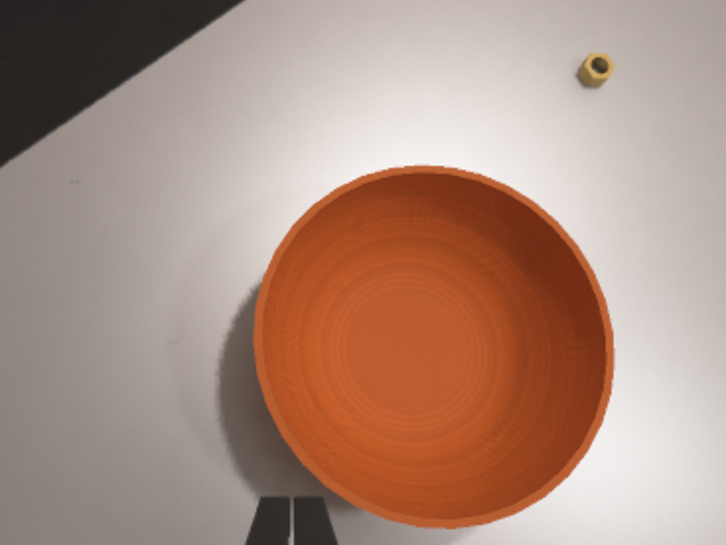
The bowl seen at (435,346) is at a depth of 26.9 cm.
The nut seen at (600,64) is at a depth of 31.9 cm.
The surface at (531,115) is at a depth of 30.9 cm.
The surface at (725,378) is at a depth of 29.3 cm.
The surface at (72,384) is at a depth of 24.2 cm.
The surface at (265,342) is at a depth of 22.4 cm.
